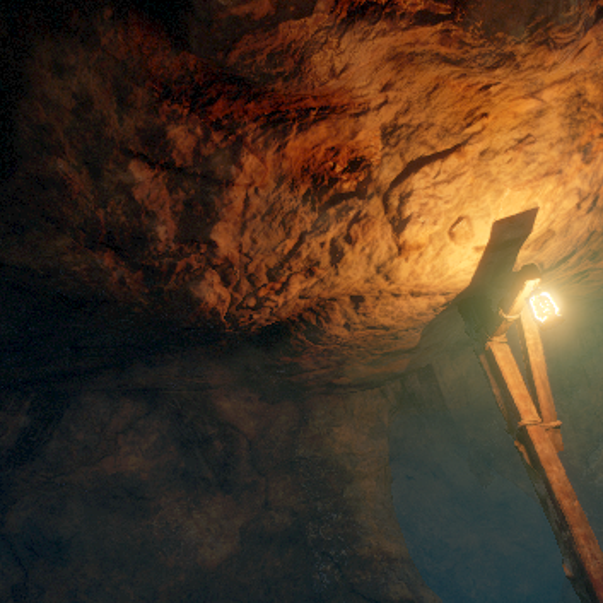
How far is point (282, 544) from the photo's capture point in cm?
960

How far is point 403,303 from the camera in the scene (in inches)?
262

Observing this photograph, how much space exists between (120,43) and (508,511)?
758 inches

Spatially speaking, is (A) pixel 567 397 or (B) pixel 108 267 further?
(A) pixel 567 397

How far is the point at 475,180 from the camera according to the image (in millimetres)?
5131

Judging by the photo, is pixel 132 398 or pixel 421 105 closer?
pixel 421 105

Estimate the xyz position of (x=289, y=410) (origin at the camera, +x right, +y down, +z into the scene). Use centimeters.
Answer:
(-19, 197, 971)

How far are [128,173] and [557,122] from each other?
3.81 meters

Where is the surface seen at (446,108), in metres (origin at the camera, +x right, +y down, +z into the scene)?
(1.19, -1.55, 4.45)

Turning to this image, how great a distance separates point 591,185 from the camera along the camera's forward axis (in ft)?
19.4

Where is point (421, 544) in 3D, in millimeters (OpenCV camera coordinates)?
(3995, 8066, 17594)

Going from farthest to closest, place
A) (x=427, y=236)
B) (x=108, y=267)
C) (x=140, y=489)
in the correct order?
(x=140, y=489) → (x=427, y=236) → (x=108, y=267)

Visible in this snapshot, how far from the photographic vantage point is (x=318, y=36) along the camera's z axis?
327 cm

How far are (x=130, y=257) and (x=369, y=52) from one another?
98.2 inches

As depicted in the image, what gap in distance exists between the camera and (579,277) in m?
7.51

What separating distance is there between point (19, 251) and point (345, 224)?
273cm

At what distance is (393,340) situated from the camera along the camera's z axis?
7782 mm

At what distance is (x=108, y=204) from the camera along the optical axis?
4294 mm

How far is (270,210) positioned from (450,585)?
1647cm

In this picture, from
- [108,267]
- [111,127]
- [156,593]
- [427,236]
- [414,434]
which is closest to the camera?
[111,127]

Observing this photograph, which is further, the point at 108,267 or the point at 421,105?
the point at 108,267

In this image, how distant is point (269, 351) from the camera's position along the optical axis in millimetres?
7512

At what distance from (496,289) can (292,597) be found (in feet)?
20.2
